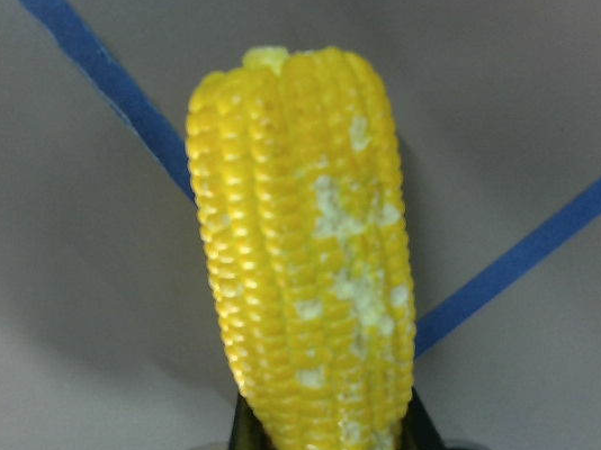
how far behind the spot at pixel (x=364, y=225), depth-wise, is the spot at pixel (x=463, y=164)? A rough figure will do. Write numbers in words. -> Forty-nine millimetres
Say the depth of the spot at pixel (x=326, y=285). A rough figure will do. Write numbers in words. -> One hundred seventeen millimetres
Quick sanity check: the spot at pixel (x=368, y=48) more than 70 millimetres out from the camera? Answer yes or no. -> Yes
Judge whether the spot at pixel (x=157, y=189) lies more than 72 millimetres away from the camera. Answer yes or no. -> Yes
